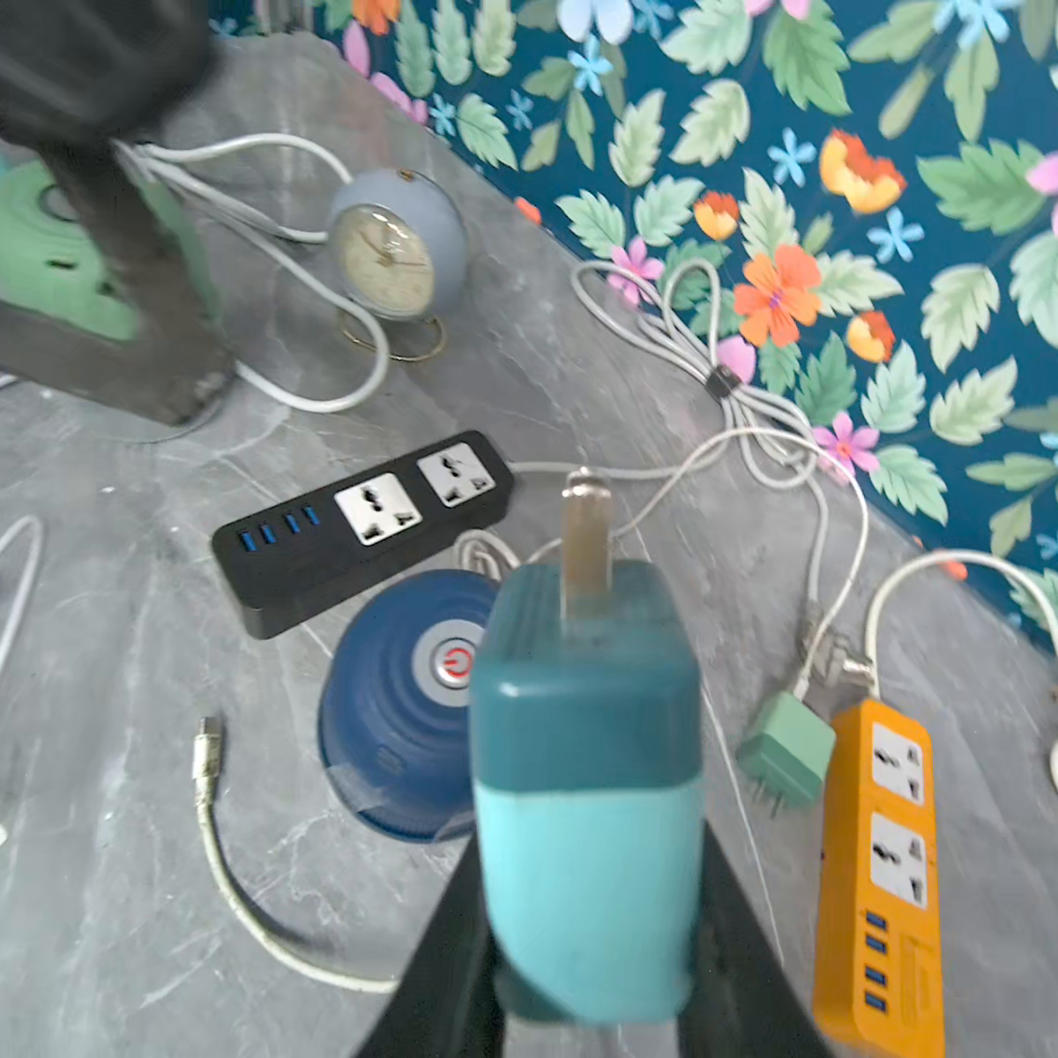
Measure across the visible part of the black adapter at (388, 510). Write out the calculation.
Physical span ≈ 16.2 cm
Endpoints: (230, 590), (499, 455)
Apparent span = √((499 − 230)² + (590 − 455)²) = 301 px
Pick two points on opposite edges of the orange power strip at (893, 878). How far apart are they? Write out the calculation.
Physical span ≈ 5.8 cm
Endpoints: (821, 881), (935, 877)
Apparent span = √((935 − 821)² + (881 − 877)²) = 114 px
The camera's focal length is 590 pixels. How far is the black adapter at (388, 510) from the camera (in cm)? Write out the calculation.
Distance from the camera = focal length × physical span / apparent span = 590 × 16.2 / 301 = 31.8 cm
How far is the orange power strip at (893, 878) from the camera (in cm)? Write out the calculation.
Distance from the camera = focal length × physical span / apparent span = 590 × 5.8 / 114 = 30.0 cm
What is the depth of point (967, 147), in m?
0.360
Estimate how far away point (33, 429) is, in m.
0.318
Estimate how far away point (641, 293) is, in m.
0.550
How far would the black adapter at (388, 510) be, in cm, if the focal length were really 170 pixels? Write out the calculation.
Distance from the camera = focal length × physical span / apparent span = 170 × 16.2 / 301 = 9.1 cm
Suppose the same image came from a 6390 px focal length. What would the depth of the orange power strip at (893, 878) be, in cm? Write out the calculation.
Distance from the camera = focal length × physical span / apparent span = 6390 × 5.8 / 114 = 325.1 cm
